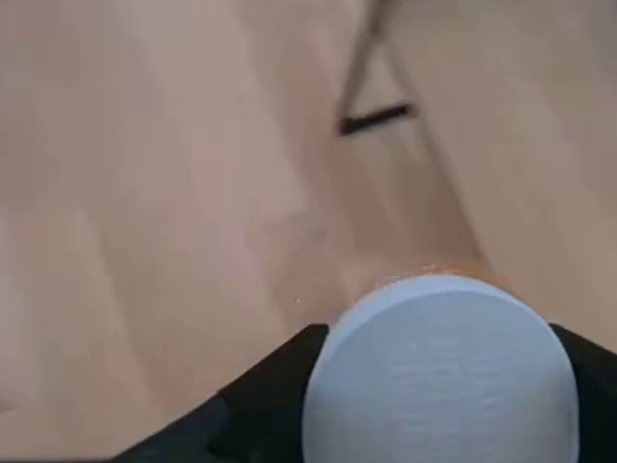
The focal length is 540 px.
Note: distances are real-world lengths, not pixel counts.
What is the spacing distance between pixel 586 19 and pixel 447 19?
73 millimetres

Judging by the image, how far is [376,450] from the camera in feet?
0.266

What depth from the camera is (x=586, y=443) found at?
76 millimetres

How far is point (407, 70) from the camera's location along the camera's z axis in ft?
0.812

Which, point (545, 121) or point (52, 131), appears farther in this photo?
point (52, 131)

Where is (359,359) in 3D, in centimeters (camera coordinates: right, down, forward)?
(0.8, 2.0, 8.2)

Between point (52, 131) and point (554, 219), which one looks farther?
point (52, 131)

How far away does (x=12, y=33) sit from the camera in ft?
1.310

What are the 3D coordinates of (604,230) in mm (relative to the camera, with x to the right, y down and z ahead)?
(139, -1, 236)

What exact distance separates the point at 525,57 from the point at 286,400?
236 mm

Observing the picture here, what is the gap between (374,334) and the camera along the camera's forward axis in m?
0.082

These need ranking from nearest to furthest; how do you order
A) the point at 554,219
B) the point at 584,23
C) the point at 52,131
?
the point at 554,219
the point at 584,23
the point at 52,131

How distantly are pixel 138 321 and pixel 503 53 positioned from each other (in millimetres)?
274

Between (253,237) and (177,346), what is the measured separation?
8.7 cm

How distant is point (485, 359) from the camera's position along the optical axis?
8.1 centimetres

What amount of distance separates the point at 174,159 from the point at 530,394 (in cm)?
33.9

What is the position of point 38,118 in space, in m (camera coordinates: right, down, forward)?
(-0.179, -0.076, 0.388)

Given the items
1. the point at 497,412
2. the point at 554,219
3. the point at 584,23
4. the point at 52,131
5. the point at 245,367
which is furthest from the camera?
the point at 52,131

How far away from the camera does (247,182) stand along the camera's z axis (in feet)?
1.264

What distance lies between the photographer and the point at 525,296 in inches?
8.98

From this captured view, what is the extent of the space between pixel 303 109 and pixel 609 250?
0.782ft

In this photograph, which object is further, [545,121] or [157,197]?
[157,197]

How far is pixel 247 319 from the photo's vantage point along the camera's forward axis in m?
0.366
